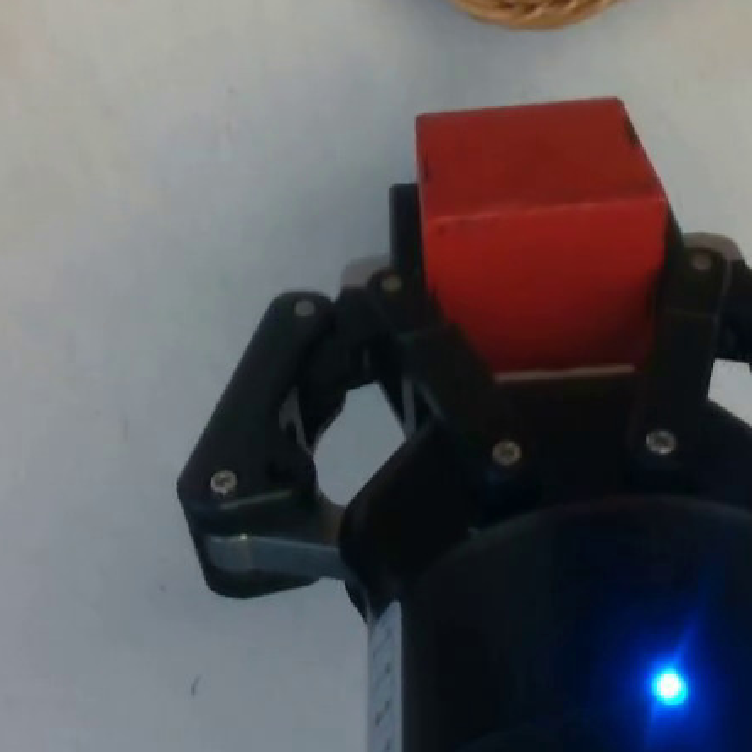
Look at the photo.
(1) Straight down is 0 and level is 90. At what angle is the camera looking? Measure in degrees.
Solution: Roughly 37 deg
